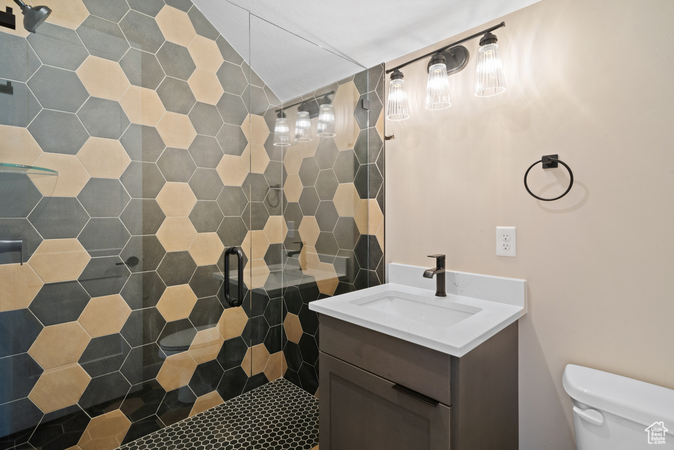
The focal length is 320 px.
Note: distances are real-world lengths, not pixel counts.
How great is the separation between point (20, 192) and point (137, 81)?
1.83 feet

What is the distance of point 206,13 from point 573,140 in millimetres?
1605

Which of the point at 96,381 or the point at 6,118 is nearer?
the point at 6,118

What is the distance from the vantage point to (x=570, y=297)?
1276mm

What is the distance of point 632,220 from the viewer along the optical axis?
44.9 inches

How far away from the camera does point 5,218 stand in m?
1.04

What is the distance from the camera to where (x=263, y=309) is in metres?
1.59

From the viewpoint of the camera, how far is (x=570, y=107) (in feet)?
4.16

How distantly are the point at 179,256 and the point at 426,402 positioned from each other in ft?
3.62

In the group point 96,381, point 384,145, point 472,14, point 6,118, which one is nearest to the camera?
point 6,118

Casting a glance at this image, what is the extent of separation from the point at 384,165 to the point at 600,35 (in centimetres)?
106

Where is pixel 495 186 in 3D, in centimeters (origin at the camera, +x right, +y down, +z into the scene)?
(72, -18, 147)

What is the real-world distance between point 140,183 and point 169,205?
0.43 feet

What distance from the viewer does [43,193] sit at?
3.59ft

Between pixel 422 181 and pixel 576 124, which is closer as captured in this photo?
pixel 576 124

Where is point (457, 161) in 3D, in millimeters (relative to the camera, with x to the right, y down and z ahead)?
(591, -314, 1588)

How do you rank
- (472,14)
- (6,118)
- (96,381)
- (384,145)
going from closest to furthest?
(6,118)
(96,381)
(472,14)
(384,145)

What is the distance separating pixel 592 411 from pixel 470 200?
90cm

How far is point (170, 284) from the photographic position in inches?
53.6

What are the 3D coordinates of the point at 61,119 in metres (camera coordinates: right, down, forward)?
(-0.95, -0.37, 1.12)

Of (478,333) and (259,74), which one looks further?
(259,74)

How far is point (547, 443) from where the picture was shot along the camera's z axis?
4.35 feet

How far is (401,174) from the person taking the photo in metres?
1.83
